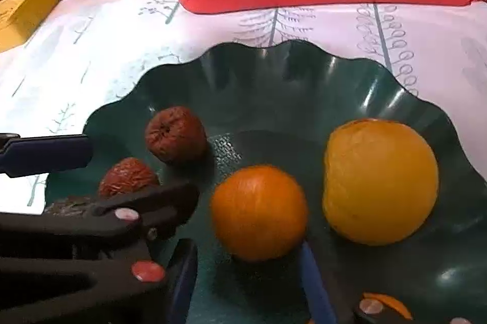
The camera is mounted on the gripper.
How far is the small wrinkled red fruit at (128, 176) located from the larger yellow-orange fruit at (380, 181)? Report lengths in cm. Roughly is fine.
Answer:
11cm
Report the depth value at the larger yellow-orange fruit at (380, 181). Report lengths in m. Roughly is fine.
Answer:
0.11m
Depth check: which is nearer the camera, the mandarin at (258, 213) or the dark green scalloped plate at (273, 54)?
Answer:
the mandarin
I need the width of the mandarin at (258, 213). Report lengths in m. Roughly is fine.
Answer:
0.04m
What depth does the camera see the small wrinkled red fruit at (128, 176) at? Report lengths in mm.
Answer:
145mm
